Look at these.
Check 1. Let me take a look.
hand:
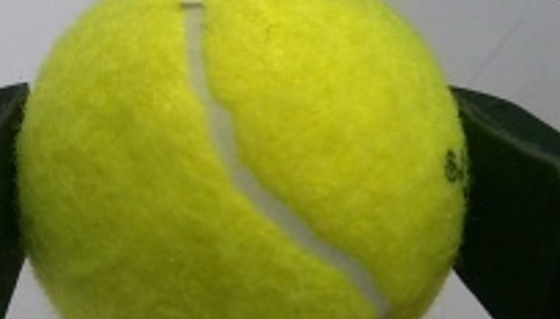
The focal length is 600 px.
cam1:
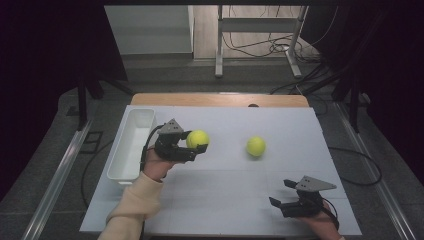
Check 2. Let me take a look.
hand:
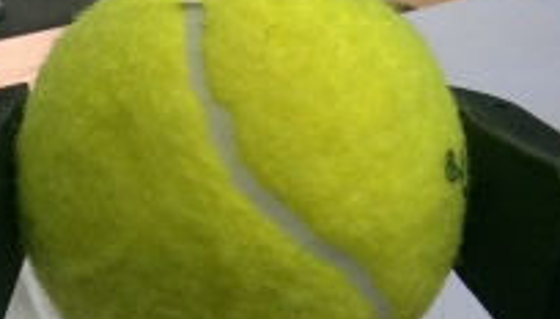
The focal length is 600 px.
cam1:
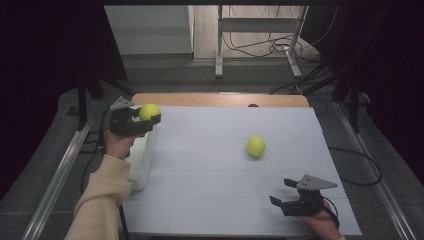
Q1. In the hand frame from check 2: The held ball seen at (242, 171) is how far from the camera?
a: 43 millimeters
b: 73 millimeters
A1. b: 73 millimeters

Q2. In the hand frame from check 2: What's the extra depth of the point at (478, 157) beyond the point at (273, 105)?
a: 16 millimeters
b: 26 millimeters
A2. b: 26 millimeters

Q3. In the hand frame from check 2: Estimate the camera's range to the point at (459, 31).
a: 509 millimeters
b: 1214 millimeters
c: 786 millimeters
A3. a: 509 millimeters

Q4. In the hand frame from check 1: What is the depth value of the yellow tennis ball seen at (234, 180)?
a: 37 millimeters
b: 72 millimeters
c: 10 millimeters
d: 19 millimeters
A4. b: 72 millimeters

